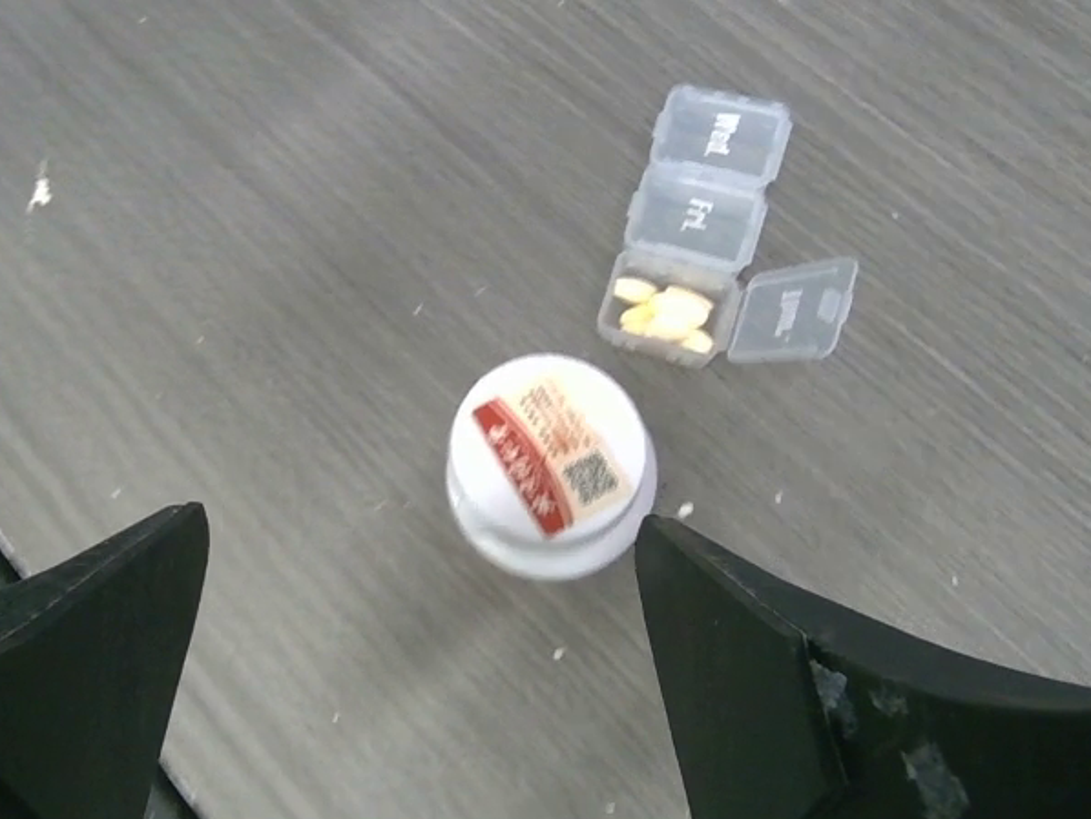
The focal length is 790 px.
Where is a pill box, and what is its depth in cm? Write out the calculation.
Position in the image: (723, 132)
Edge pixels: (655, 124), (786, 150)
Span in pixels = sqrt((786 - 655)^2 + (150 - 124)^2) = 134 px
Actual span ≈ 4.1 cm
Distance = focal length * actual span / span in pixels = 790 * 4.1 / 134 = 24.2 cm
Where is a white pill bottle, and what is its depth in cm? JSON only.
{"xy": [551, 455], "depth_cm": 15.8}
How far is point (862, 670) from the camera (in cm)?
7.6
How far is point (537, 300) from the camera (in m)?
0.276
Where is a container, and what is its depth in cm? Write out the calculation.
Position in the image: (696, 219)
Edge pixels: (630, 208), (759, 236)
Span in pixels = sqrt((759 - 630)^2 + (236 - 208)^2) = 132 px
Actual span ≈ 4.0 cm
Distance = focal length * actual span / span in pixels = 790 * 4.0 / 132 = 23.9 cm
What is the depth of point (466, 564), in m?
0.267
